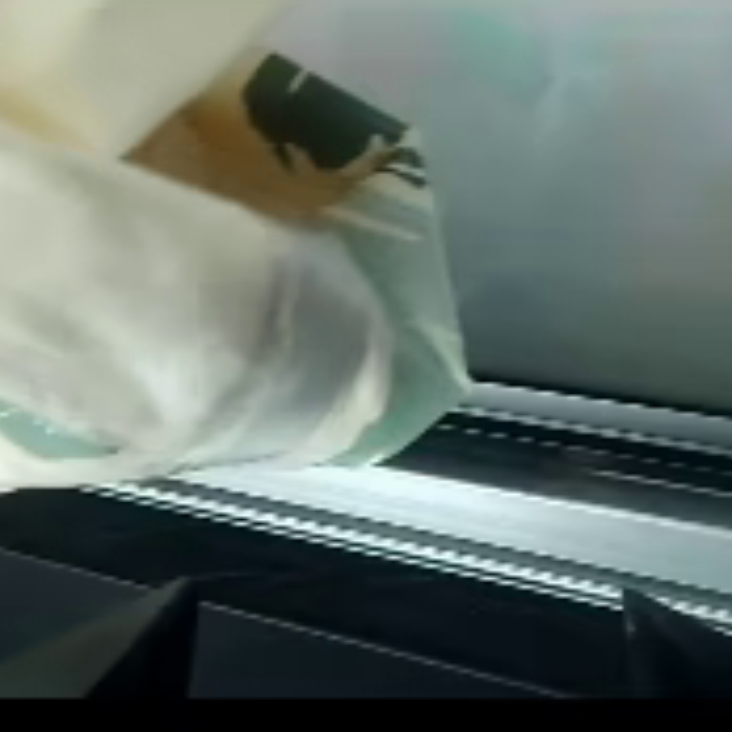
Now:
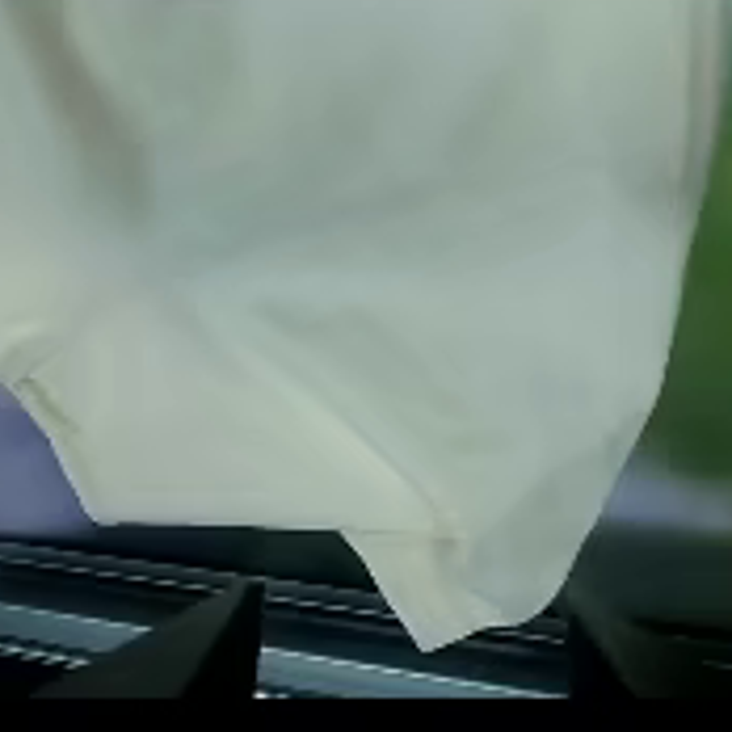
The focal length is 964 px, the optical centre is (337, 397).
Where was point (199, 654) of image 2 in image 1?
on the gripper
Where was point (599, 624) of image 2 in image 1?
on the gripper
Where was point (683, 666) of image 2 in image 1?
on the gripper
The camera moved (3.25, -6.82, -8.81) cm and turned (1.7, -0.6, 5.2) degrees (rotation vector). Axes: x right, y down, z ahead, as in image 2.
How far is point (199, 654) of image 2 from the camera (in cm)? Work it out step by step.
In image 1: it moves with the camera, so can't triangulate
Depth by eye ≈ 13.1 cm
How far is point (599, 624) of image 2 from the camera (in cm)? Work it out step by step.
In image 1: it moves with the camera, so can't triangulate
Depth by eye ≈ 14.4 cm
